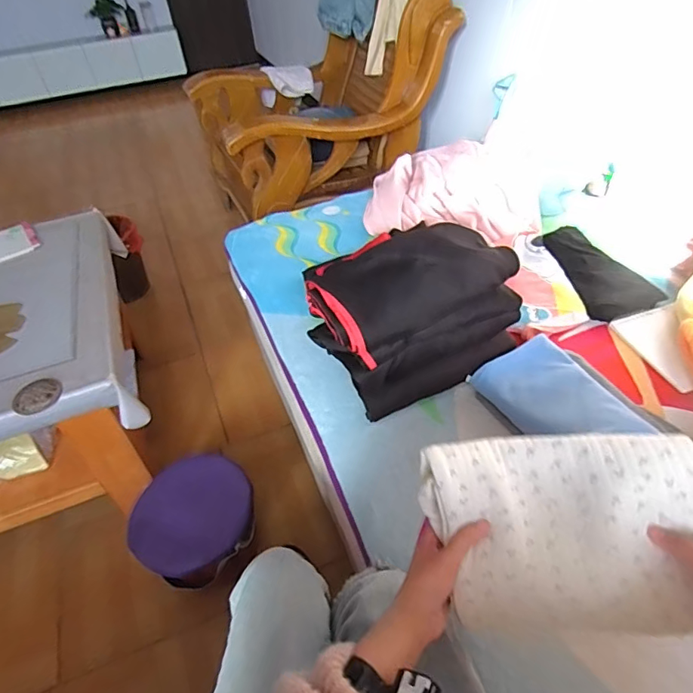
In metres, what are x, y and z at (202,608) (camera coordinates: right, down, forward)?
(-0.294, 0.534, 1.002)

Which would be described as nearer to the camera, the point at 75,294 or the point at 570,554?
the point at 570,554

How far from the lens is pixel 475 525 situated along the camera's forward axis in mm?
489

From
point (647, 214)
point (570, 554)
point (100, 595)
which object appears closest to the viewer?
point (570, 554)

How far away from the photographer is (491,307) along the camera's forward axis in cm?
73.7

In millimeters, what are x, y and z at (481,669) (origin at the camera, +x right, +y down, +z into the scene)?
(153, 366, 557)

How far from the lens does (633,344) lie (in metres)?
0.873

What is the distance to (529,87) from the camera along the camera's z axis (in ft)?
4.192

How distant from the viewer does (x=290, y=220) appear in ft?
4.188

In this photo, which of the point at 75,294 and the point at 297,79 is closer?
the point at 75,294

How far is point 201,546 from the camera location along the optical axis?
3.048ft

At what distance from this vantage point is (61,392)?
0.848m

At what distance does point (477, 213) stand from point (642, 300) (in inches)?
14.25

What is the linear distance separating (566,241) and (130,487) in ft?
3.603

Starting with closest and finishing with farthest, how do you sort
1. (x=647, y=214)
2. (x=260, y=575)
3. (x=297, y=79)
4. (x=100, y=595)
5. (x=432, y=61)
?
(x=260, y=575)
(x=100, y=595)
(x=647, y=214)
(x=432, y=61)
(x=297, y=79)

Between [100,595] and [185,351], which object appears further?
[185,351]

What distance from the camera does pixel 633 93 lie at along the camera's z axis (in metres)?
1.200

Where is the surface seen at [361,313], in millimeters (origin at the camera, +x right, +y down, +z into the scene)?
(21, -45, 674)

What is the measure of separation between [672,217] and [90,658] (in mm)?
1538

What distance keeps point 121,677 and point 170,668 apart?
8.6cm

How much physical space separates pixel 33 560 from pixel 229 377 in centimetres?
65.1

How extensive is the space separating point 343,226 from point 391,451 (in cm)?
66.3

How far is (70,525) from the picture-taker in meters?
1.146
